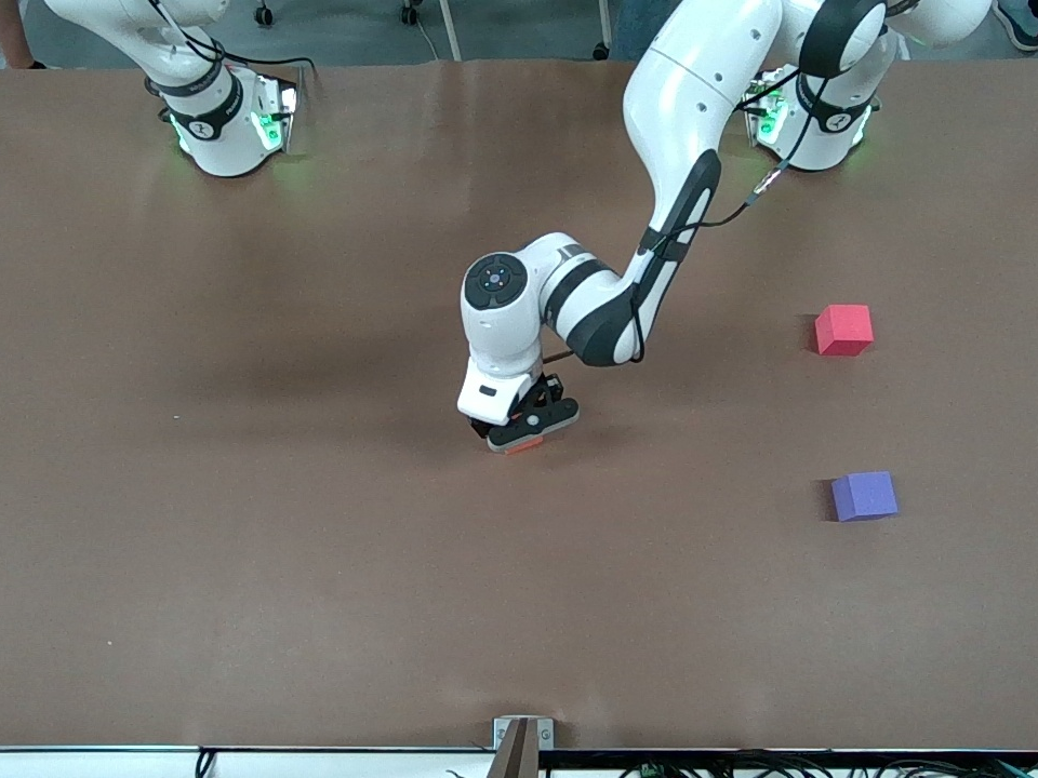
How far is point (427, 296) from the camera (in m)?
1.203
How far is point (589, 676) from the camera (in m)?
0.987
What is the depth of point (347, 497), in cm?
108.4
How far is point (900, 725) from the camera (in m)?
0.959
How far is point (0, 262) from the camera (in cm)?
124.0
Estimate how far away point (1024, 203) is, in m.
1.251
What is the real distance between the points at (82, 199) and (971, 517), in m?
1.568
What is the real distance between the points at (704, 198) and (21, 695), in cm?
111.1
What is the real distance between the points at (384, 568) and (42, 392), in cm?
63.6
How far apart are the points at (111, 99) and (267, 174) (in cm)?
36.1
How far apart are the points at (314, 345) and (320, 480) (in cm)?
22.9
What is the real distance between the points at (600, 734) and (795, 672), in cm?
28.3
